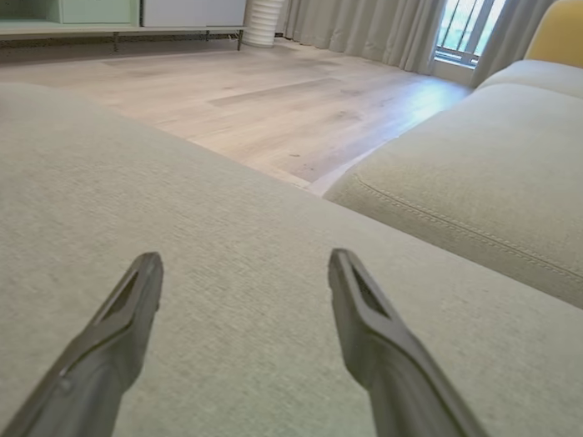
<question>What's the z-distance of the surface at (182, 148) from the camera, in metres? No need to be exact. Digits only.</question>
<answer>0.38</answer>
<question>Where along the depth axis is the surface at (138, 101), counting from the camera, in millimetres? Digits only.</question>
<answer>1632</answer>
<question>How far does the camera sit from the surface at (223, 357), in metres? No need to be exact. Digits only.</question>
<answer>0.17</answer>
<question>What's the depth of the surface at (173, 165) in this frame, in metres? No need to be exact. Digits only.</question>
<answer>0.33</answer>
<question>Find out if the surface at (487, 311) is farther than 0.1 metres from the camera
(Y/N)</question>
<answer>Y</answer>
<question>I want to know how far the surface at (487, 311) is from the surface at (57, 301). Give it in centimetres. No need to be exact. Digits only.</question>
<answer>23</answer>
